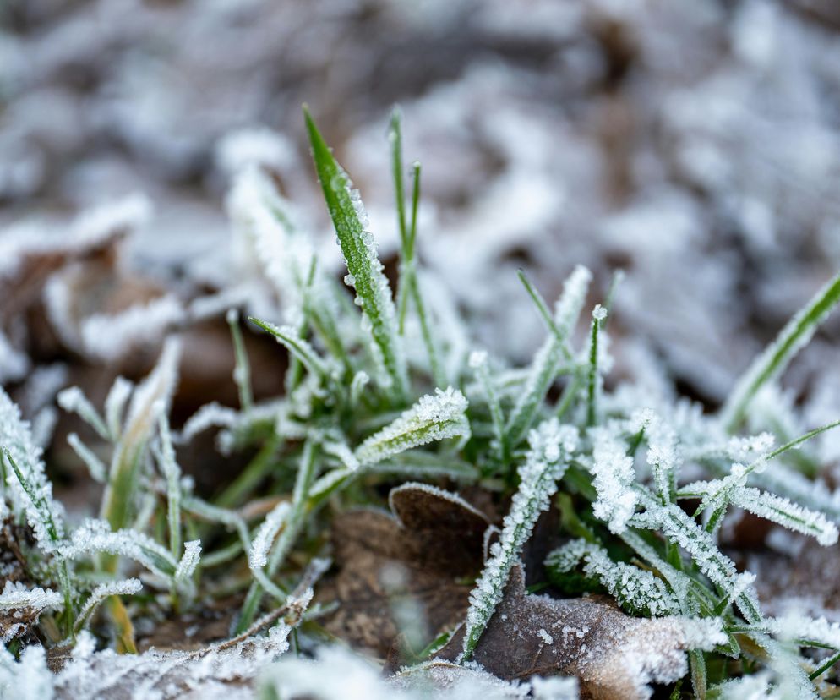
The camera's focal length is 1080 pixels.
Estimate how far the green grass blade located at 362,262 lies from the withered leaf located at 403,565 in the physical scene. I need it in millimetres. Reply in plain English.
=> The real-world distance between the withered leaf located at 403,565 and the green grass blade located at 362,262 is approximately 50 mm.
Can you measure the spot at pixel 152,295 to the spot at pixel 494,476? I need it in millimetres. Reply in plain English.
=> As the crow flies, the spot at pixel 152,295 to the spot at pixel 494,476 is 93 mm.
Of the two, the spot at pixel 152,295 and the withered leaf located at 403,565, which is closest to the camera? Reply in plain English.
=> Depth-wise, of the spot at pixel 152,295 and the withered leaf located at 403,565, the nearer is the withered leaf located at 403,565.
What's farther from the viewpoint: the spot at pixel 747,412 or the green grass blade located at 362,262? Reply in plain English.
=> Of the pair the spot at pixel 747,412 and the green grass blade located at 362,262, the one farther out is the spot at pixel 747,412.
